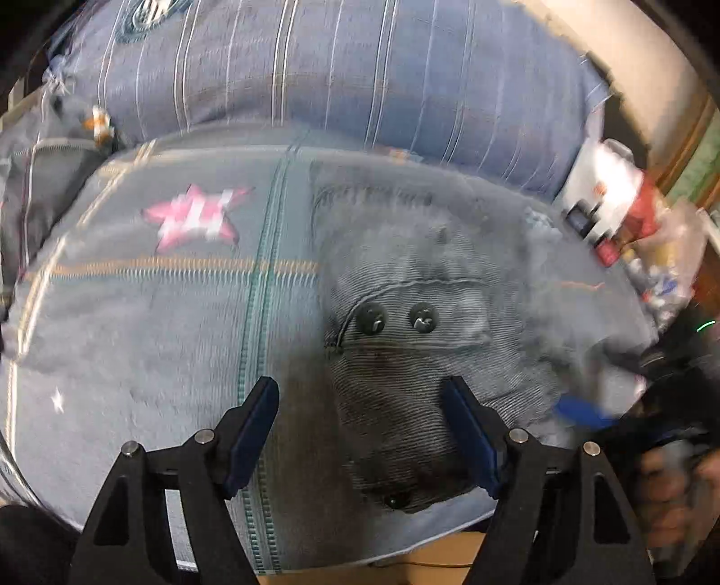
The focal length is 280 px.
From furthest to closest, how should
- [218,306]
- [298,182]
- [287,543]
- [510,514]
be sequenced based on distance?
1. [298,182]
2. [218,306]
3. [287,543]
4. [510,514]

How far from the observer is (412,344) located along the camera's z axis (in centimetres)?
11.9

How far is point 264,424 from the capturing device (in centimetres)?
9.5

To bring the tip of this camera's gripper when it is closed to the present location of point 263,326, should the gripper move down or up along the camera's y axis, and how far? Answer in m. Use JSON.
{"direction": "up", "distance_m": 0.024}

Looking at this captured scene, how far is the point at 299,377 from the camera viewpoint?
0.156 metres

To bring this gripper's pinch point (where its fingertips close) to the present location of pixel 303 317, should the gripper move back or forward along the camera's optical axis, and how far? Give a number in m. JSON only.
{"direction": "forward", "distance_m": 0.044}

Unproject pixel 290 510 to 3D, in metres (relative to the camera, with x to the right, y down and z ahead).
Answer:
(-0.038, 0.113, 0.122)

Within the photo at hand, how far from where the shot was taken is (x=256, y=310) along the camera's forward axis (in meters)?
0.169

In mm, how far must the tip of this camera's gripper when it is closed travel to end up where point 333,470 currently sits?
59

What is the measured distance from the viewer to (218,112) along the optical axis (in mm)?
299

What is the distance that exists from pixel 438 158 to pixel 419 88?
0.143m

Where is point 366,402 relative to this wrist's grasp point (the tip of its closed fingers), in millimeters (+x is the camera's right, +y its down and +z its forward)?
(3, 3, -23)

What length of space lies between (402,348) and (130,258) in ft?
0.709

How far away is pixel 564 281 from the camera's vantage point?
28.5cm

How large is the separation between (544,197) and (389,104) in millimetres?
463

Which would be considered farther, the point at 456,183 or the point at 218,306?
the point at 456,183

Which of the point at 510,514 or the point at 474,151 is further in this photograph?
the point at 474,151

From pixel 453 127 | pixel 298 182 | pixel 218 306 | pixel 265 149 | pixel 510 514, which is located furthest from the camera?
pixel 453 127

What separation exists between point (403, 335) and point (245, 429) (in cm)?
7.5

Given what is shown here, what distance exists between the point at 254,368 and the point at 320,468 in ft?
0.226

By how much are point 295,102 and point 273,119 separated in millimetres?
42

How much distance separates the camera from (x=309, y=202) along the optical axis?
0.771 ft

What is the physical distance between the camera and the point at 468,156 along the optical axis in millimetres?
449

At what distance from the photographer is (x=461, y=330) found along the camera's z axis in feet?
0.413

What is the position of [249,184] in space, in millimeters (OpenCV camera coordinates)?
(-107, -122, 237)

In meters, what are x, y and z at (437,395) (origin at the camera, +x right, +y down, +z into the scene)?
(0.032, 0.035, 0.107)

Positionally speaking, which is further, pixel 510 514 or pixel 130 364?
pixel 130 364
